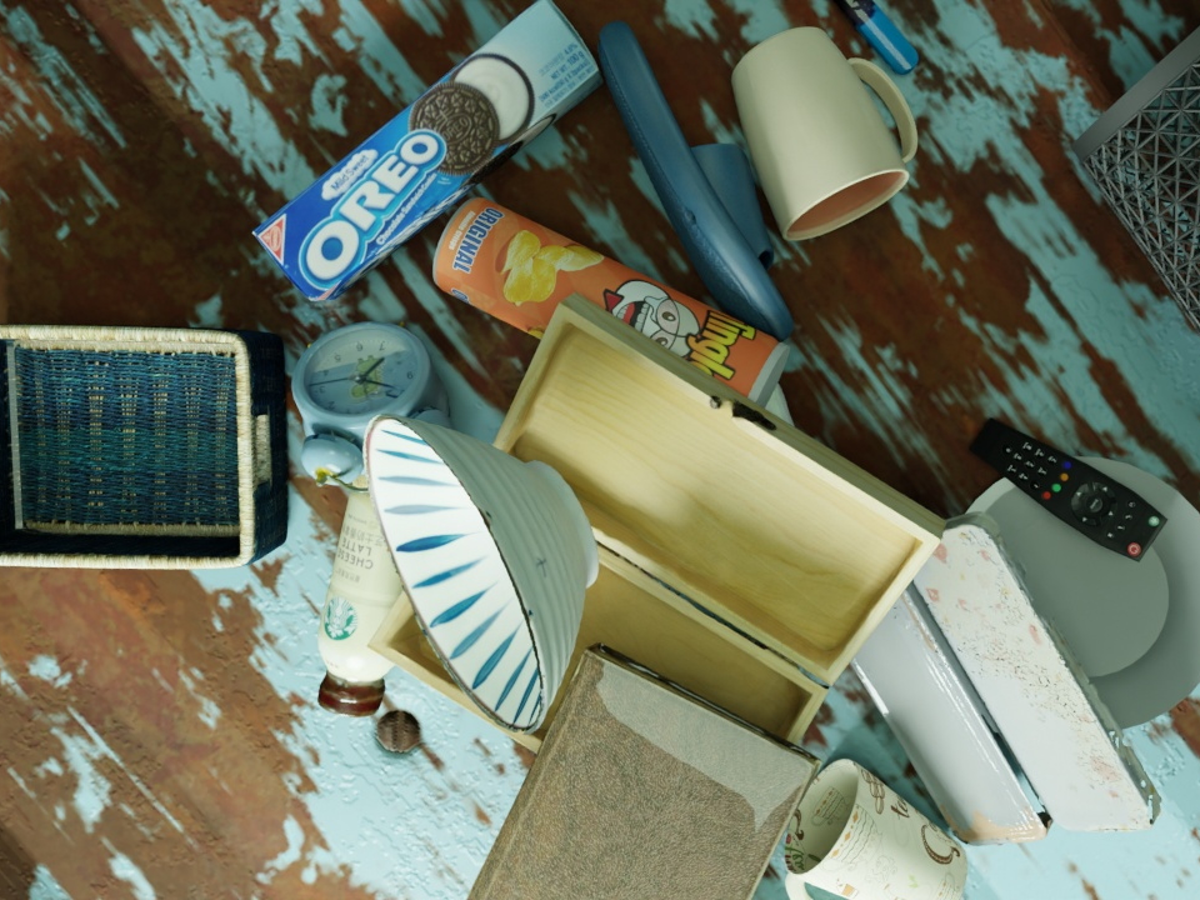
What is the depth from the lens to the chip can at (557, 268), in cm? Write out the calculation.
Edge pixels: (441, 234), (774, 393)
Physical size across the view ~ 22.2 cm
Size in the image = sqrt((774 - 441)**2 + (393 - 234)**2) = 369 px
Focal length ~ 1150 px
Depth = focal length * physical size / size in the image = 1150 * 22.2 / 369 = 69.2 cm
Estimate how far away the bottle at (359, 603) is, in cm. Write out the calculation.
Edge pixels: (368, 491), (340, 714)
Physical size across the view ~ 14.3 cm
Size in the image = sqrt((368 - 340)**2 + (714 - 491)**2) = 225 px
Depth = focal length * physical size / size in the image = 1150 * 14.3 / 225 = 73.1 cm
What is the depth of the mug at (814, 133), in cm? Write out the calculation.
Edge pixels: (783, 31), (862, 216)
Physical size across the view ~ 12.2 cm
Size in the image = sqrt((862 - 783)**2 + (216 - 31)**2) = 201 px
Depth = focal length * physical size / size in the image = 1150 * 12.2 / 201 = 69.8 cm
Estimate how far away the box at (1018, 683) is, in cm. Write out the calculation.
Edge pixels: (950, 521), (1144, 828)
Physical size across the view ~ 22.4 cm
Size in the image = sqrt((1144 - 950)**2 + (828 - 521)**2) = 363 px
Depth = focal length * physical size / size in the image = 1150 * 22.4 / 363 = 71.0 cm
